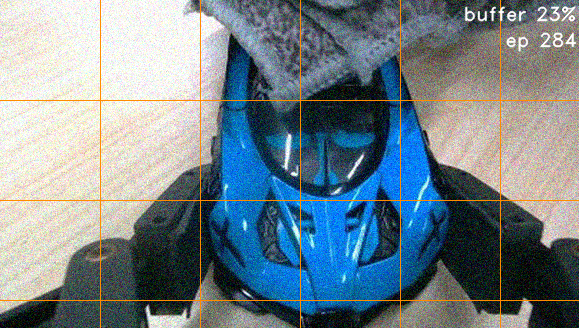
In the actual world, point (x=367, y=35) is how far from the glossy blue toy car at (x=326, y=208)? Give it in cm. 4.4 cm.
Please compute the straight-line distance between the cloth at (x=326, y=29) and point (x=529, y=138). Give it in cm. 10.4 cm.
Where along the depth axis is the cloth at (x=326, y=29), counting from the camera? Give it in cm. 7.8 cm.
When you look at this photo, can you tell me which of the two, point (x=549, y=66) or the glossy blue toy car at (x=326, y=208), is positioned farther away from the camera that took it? Point (x=549, y=66).
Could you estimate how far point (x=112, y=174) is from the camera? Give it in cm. 11.8 cm.
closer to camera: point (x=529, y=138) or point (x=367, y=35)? Point (x=367, y=35).
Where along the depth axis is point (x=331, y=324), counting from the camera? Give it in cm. 7.2 cm.
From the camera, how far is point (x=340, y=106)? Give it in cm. 8.7 cm.
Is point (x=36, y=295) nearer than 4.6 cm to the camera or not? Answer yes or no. No.
